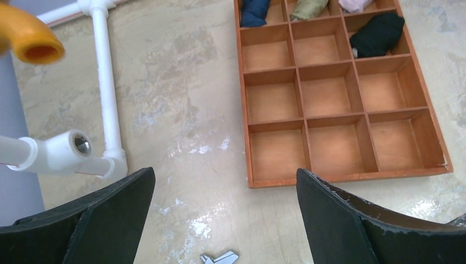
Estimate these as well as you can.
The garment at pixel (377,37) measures 54 millimeters across.
